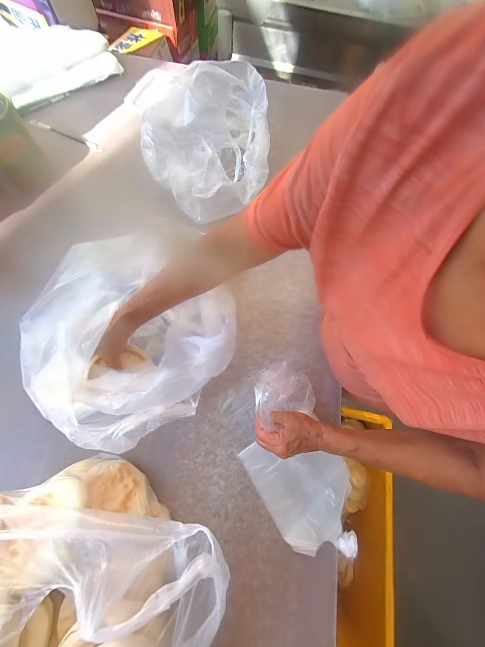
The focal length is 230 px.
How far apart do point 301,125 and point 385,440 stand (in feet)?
2.83

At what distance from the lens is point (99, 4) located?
1.26 m

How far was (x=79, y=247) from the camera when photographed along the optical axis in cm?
41.5

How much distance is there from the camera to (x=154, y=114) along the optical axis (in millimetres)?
559

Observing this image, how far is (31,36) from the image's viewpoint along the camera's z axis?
0.79 meters

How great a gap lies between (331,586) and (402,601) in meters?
1.79

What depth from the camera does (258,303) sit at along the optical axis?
0.53 m

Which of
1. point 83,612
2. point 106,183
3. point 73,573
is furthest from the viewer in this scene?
point 106,183

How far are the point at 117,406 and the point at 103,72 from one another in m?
1.23

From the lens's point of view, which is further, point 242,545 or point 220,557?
point 242,545

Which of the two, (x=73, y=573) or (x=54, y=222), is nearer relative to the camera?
(x=73, y=573)

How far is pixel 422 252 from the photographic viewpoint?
17.8 cm

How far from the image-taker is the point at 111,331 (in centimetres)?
35.4

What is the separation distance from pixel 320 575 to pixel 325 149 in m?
0.60

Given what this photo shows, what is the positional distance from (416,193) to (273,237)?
5.46 inches

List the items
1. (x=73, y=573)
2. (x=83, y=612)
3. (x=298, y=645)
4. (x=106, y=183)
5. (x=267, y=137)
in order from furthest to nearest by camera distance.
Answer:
(x=106, y=183) > (x=267, y=137) > (x=298, y=645) > (x=73, y=573) > (x=83, y=612)

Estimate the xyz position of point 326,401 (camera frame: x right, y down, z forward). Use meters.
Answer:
(0.174, 0.162, 0.474)

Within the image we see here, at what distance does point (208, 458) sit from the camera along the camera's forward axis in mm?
433

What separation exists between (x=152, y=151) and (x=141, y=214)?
0.713 ft

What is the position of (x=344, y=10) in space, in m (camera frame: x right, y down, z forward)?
(0.402, -1.234, 0.891)

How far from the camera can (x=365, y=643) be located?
0.74 m

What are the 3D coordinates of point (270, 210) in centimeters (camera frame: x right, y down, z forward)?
(3.1, -12.3, 24.9)

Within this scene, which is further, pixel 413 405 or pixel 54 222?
pixel 54 222
